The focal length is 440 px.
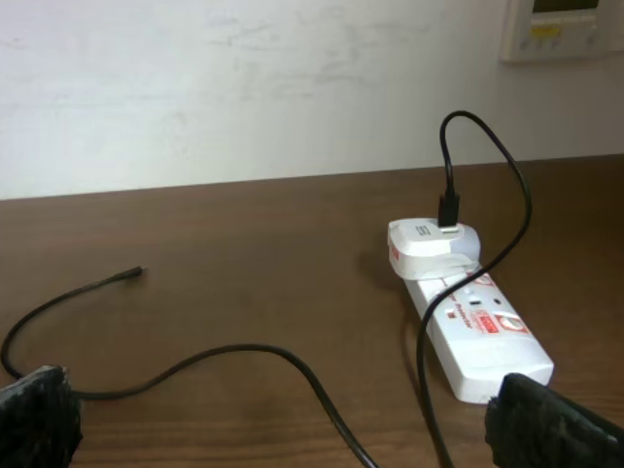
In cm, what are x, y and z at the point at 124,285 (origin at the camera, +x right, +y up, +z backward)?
(-17.9, -5.0, -41.4)

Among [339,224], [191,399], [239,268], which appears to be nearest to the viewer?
[191,399]

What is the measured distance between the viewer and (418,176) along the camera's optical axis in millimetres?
618

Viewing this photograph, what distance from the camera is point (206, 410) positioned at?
29.2cm

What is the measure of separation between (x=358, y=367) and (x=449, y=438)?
7.6cm

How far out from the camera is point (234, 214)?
53.6 cm

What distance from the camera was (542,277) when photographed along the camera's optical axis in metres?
0.41

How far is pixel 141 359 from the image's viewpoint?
1.087ft

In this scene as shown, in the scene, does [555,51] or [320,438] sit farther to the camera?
[555,51]

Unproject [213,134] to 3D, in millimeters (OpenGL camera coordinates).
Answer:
(-132, 133, -583)

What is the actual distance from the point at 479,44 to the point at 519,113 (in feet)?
0.38

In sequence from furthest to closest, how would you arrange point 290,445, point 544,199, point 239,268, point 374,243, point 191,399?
1. point 544,199
2. point 374,243
3. point 239,268
4. point 191,399
5. point 290,445

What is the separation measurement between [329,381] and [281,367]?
0.04 metres

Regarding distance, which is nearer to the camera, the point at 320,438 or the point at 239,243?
the point at 320,438

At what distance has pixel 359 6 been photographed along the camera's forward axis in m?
0.53

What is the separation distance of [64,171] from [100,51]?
0.17 metres

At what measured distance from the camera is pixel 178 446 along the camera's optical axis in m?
0.27

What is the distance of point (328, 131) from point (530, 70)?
274 millimetres

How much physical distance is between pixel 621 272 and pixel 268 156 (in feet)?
1.37

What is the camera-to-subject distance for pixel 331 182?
609 mm

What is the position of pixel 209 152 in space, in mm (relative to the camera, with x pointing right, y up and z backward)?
(-140, 111, -595)

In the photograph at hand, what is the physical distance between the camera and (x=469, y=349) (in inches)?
11.83

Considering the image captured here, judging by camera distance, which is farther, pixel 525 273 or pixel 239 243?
pixel 239 243
